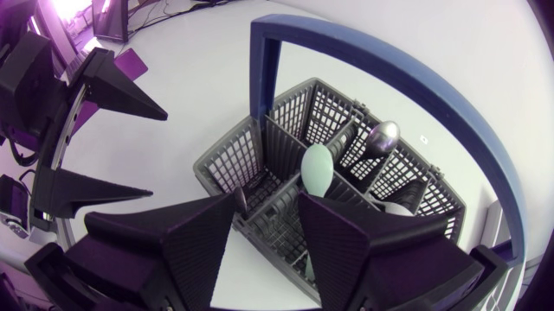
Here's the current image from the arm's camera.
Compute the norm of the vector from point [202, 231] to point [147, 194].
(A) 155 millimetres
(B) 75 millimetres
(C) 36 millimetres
(B) 75 millimetres
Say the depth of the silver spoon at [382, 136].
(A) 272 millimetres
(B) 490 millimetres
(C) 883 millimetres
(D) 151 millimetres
(D) 151 millimetres
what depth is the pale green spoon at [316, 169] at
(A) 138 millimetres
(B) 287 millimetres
(A) 138 millimetres
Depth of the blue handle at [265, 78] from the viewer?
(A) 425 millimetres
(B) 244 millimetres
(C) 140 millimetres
(C) 140 millimetres
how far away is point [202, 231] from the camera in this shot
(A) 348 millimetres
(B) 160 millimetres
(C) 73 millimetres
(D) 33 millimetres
(C) 73 millimetres
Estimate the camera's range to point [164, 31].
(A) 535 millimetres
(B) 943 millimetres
(A) 535 millimetres
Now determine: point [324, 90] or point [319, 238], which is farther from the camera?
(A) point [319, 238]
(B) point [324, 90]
(B) point [324, 90]
